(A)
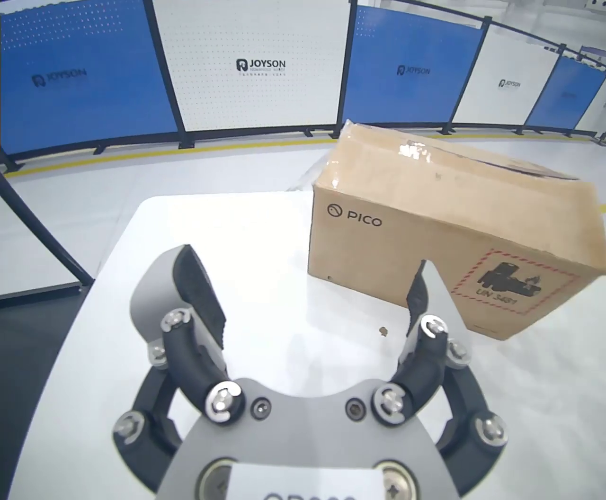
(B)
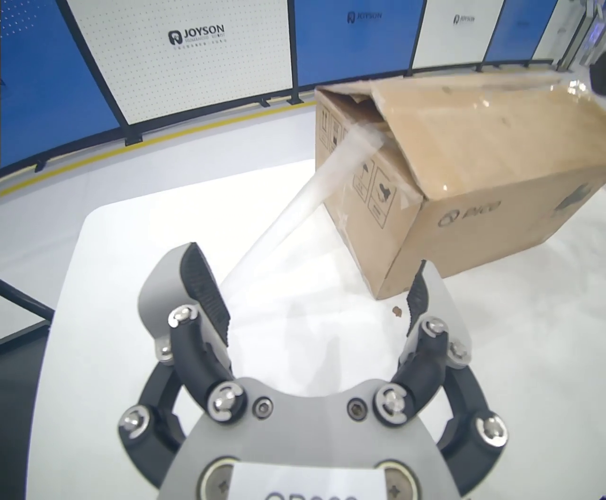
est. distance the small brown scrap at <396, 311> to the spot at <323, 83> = 99.9 inches
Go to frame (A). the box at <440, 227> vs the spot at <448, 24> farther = the spot at <448, 24>
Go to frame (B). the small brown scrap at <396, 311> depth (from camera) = 10.9 inches
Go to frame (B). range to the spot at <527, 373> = 9.0 inches
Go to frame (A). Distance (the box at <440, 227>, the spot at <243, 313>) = 10.6 inches
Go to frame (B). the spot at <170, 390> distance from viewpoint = 3.1 inches
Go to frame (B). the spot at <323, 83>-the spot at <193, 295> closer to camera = the spot at <193, 295>
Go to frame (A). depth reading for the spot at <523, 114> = 105.5 inches
